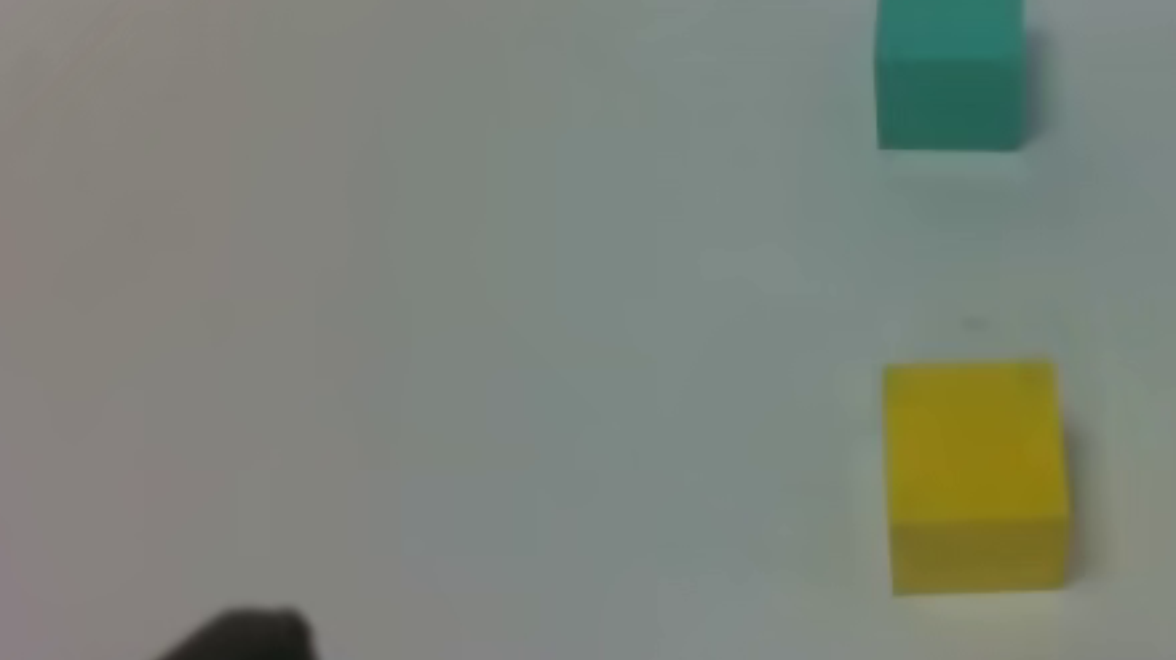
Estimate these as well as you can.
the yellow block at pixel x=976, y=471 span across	40 millimetres.
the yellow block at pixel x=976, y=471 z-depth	355 millimetres.
